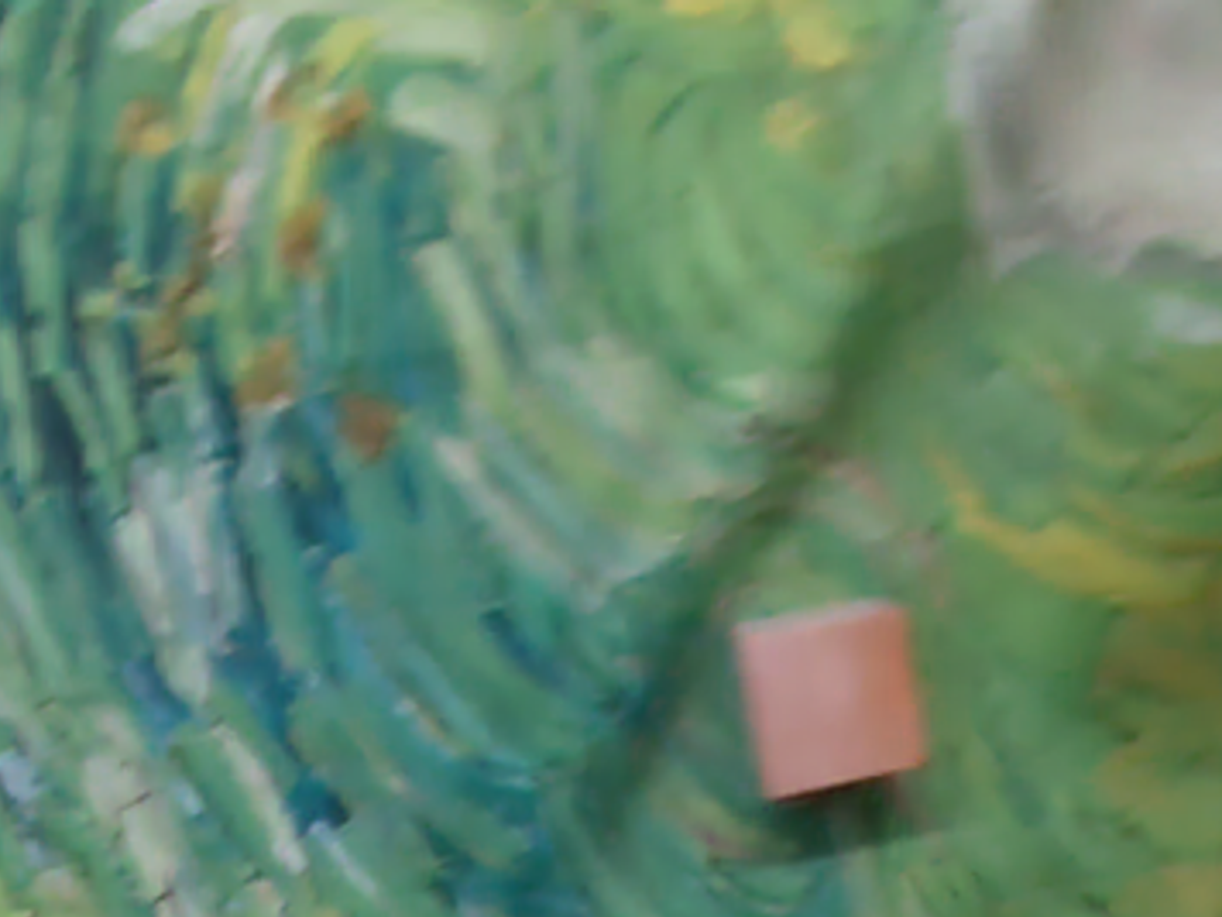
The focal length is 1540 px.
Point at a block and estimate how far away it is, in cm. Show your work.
Pixel: (822, 657)
Opposite edges: (817, 609), (846, 786)
Size in pixels = √((846 − 817)² + (786 − 609)²) = 179 px
Real size ≈ 3.4 cm
Distance = focal length × real size / size in pixels = 1540 × 3.4 / 179 = 29.3 cm
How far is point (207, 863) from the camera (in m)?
0.313
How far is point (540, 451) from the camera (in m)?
0.314
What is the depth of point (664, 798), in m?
0.320
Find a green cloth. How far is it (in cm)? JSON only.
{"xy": [259, 376], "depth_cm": 30.8}
